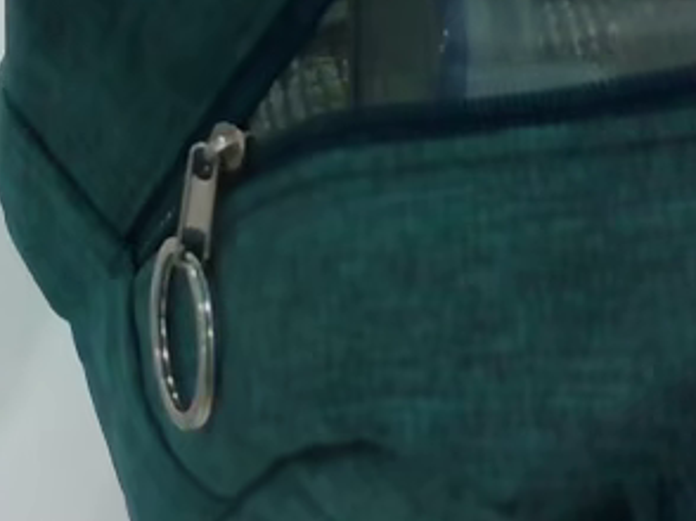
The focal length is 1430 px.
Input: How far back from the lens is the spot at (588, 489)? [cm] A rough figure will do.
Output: approx. 18 centimetres
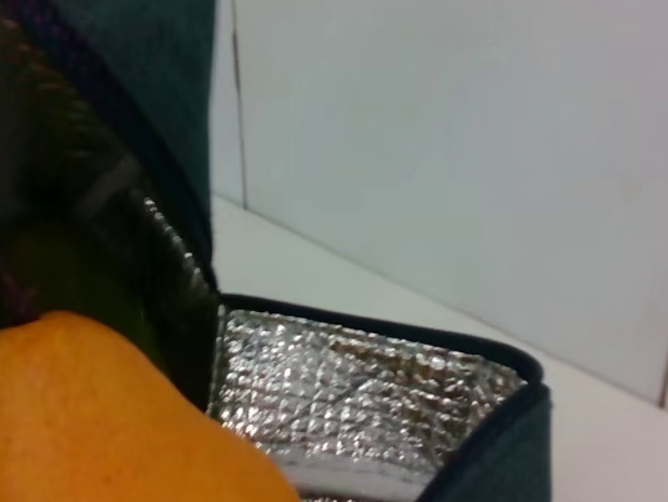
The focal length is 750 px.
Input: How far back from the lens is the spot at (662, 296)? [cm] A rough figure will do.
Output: approx. 37 centimetres
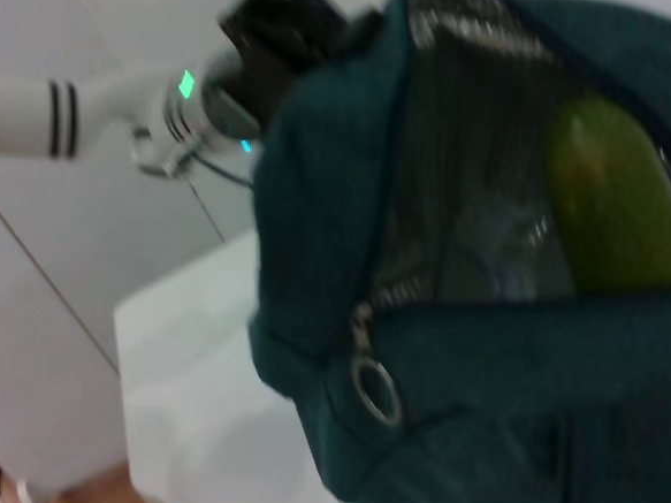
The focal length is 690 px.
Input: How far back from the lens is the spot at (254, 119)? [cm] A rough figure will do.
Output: approx. 40 centimetres
